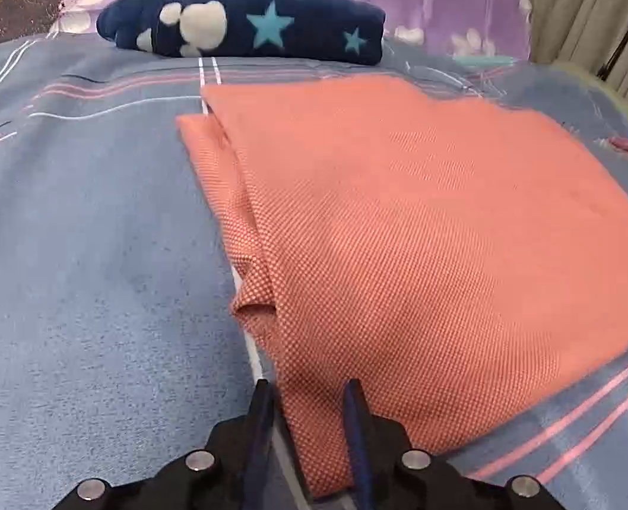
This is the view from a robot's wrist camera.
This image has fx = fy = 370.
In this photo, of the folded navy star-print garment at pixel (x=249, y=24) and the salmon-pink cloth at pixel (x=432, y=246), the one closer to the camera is the salmon-pink cloth.
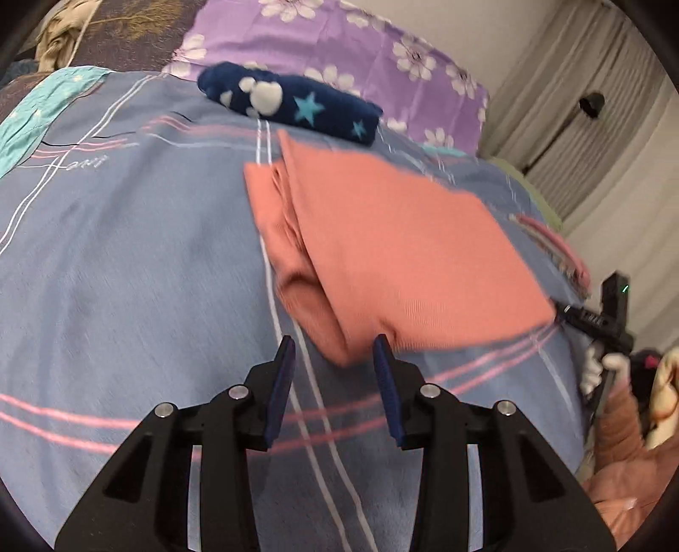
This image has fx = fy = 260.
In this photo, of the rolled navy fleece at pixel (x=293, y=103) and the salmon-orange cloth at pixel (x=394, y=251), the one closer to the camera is the salmon-orange cloth.
